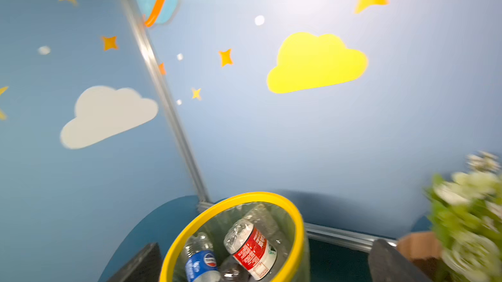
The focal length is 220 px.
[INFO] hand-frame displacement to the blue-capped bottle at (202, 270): left by 9.7 cm; down by 29.4 cm; forward by 17.9 cm
